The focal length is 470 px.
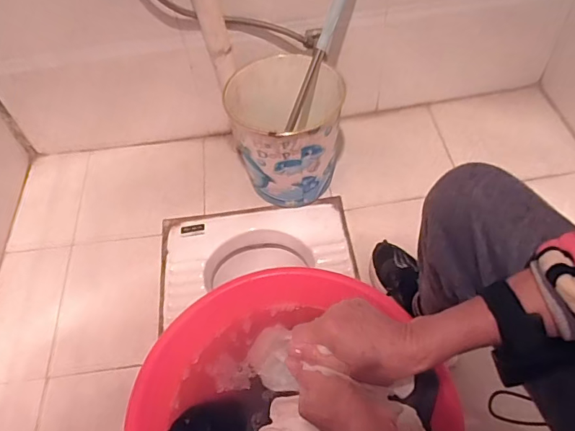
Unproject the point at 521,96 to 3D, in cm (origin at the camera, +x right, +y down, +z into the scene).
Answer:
(65.2, -33.1, 129.8)

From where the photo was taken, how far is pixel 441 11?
44.32 inches

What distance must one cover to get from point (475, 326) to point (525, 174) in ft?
2.936

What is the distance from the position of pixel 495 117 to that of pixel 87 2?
1.047m

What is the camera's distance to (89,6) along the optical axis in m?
1.000

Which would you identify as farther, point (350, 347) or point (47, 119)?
point (47, 119)

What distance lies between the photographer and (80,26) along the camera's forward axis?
1.037 metres

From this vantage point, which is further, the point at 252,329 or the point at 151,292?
the point at 151,292

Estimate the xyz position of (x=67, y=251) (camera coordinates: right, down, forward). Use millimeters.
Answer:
(-514, 85, 1086)

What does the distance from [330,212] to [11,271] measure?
2.472ft

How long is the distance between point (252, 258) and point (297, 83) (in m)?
0.439

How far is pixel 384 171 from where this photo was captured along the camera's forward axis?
46.95 inches

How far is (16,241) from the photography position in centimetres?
112.3

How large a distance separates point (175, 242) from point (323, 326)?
29.02 inches

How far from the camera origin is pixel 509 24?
3.796ft

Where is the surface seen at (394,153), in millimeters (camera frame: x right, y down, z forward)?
(283, -164, 1224)

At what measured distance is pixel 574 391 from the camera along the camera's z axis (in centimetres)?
45.0

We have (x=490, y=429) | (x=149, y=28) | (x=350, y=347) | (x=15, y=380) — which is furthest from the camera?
(x=149, y=28)

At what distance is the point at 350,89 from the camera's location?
1252mm

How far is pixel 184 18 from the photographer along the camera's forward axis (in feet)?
3.382

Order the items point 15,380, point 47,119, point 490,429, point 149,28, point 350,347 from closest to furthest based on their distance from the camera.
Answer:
point 350,347 → point 490,429 → point 15,380 → point 149,28 → point 47,119

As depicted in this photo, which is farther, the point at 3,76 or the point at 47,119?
the point at 47,119

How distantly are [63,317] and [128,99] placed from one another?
1.882 feet
